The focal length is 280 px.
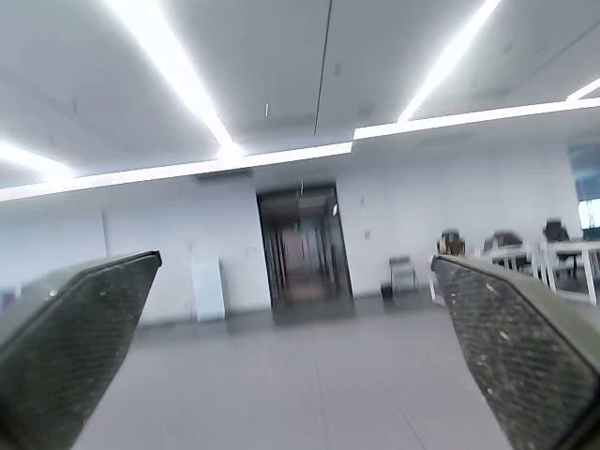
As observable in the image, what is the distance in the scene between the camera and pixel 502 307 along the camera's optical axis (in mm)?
64

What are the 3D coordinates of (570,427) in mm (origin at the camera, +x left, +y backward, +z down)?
(-45, -46, 31)

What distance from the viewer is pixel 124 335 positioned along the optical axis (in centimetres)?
7.7

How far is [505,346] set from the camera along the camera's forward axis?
0.203 ft

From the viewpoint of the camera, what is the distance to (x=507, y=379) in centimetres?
6.1

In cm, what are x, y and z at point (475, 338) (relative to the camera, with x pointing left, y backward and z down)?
(-4.5, -7.2, 2.5)

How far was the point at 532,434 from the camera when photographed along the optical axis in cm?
5.5

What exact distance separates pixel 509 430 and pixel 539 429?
0.036 ft

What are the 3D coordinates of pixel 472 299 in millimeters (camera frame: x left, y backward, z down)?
(-45, -74, 15)

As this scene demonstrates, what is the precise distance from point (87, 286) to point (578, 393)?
9.5cm

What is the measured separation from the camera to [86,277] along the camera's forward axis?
64 millimetres

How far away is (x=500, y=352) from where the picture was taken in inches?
2.50

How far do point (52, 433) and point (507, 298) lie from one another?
0.322 ft

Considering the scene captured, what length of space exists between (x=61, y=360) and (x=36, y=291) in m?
0.02

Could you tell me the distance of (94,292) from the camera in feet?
0.21

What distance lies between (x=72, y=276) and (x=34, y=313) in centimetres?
1.1

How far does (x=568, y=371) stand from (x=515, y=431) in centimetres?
2.2

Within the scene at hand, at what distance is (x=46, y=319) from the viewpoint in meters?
0.05
